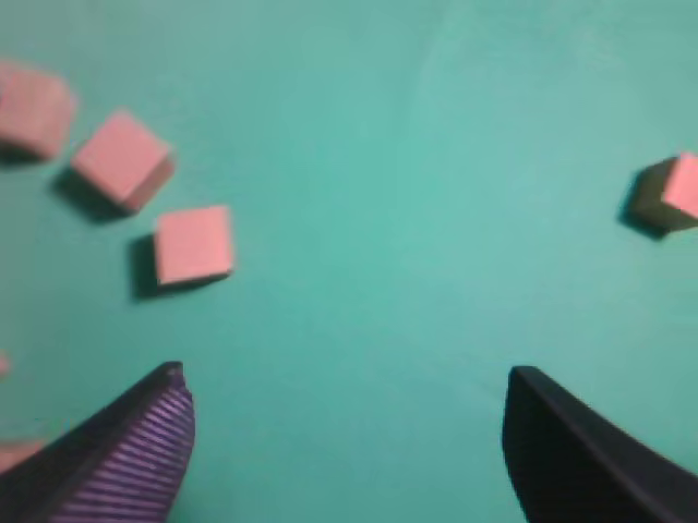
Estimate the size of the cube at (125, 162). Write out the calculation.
Actual span: about 3.6 cm
Opposite edges: (101, 191), (151, 132)
Span in the image = sqrt((151 - 101)^2 + (191 - 132)^2) = 77 px
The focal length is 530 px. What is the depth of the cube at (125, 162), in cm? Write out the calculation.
Depth = focal length * actual span / span in the image = 530 * 3.6 / 77 = 24.8 cm
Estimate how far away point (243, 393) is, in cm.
27.4
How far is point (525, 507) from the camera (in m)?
0.107
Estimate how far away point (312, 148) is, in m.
0.296
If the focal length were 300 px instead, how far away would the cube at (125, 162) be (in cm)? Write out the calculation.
Depth = focal length * actual span / span in the image = 300 * 3.6 / 77 = 14.0 cm
